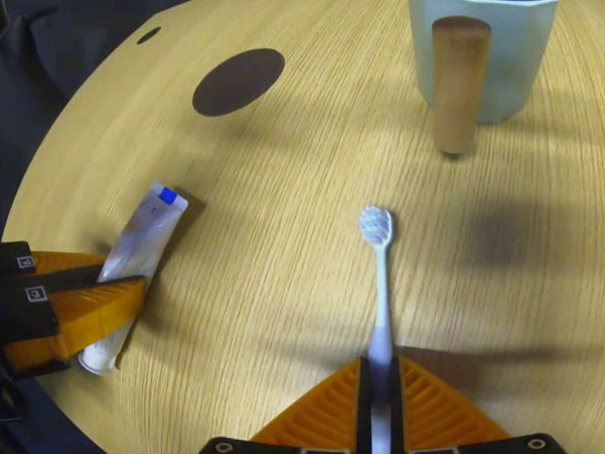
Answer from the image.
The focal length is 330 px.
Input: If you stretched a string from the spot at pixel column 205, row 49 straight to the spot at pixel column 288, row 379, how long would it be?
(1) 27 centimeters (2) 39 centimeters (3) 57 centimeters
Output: (2)
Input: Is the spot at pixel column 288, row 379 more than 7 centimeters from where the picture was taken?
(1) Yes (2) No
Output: (1)
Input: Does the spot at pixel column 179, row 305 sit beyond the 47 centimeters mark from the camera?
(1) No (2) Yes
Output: (1)
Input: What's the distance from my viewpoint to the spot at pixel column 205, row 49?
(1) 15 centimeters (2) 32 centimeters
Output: (2)
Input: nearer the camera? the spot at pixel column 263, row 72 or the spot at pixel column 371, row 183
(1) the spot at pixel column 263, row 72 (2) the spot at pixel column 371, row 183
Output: (2)
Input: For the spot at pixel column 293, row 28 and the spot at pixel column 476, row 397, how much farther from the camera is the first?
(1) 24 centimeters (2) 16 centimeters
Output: (2)
